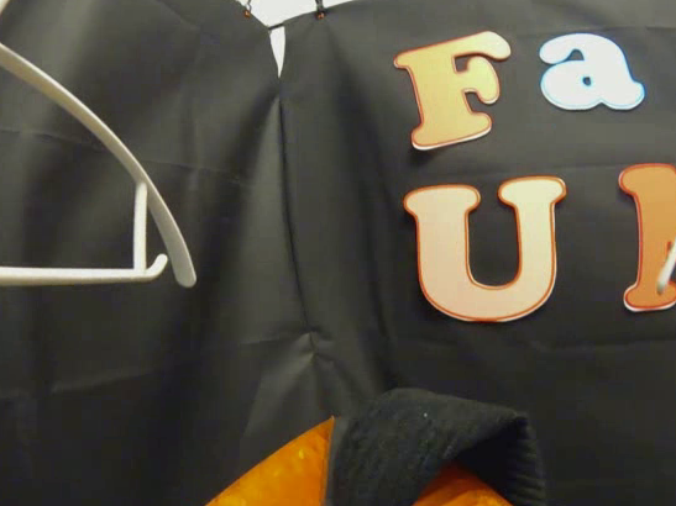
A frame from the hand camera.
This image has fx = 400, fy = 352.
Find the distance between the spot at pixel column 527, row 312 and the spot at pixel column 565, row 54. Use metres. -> About 0.625 metres apart.
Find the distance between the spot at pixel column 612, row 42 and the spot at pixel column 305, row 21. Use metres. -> About 0.851 metres apart.
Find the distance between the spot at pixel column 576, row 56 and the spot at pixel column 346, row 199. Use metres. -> About 0.654 metres apart.
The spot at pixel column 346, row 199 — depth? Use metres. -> Roughly 0.909 metres from the viewpoint.
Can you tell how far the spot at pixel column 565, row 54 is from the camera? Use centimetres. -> Depth: 64.2 centimetres.
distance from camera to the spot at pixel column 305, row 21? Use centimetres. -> About 98.7 centimetres from the camera.
